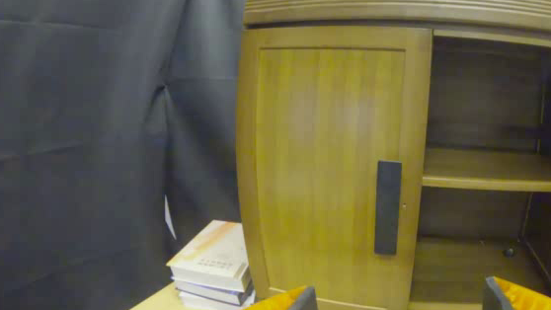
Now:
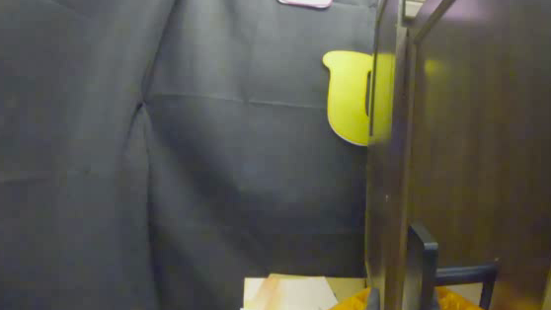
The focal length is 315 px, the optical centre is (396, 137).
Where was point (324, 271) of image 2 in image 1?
hidden
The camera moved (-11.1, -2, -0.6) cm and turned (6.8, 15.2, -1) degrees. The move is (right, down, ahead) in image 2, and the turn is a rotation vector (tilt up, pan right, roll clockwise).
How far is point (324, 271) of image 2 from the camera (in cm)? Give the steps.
Match in image 1: hidden, so can't triangulate
Depth by eye ≈ 68.4 cm
